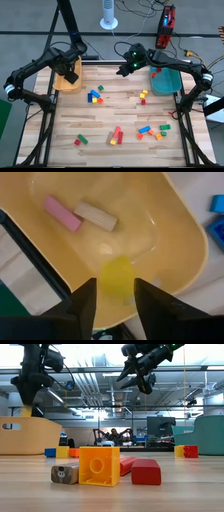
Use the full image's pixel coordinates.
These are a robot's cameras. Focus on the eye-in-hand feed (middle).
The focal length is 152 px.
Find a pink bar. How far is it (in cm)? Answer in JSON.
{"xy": [61, 213], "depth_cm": 26.8}
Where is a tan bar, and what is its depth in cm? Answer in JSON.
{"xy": [96, 216], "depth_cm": 25.8}
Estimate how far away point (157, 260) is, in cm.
26.6
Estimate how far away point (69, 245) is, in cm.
28.8
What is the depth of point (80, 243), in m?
0.29
